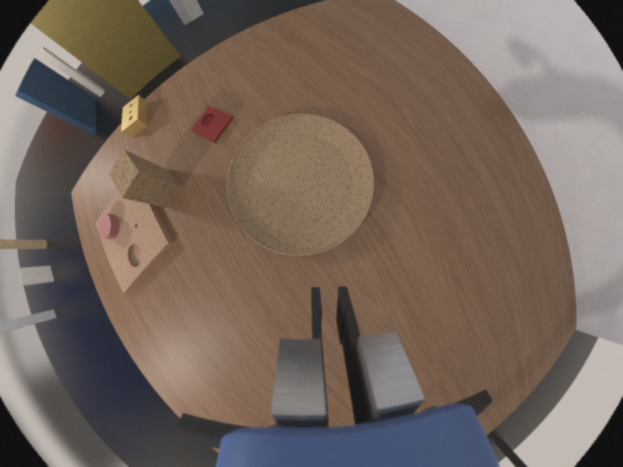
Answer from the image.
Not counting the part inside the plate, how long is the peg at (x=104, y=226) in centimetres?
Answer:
Roughly 2.6 centimetres.
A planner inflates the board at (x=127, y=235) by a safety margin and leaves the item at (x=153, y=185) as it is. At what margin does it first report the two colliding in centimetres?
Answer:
Roughly 1.3 centimetres.
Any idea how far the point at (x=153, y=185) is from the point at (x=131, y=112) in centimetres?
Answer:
Roughly 24.5 centimetres.
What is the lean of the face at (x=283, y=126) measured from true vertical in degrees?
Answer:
Roughly 64°.
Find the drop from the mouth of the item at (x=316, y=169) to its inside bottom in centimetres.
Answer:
Roughly 1.6 centimetres.
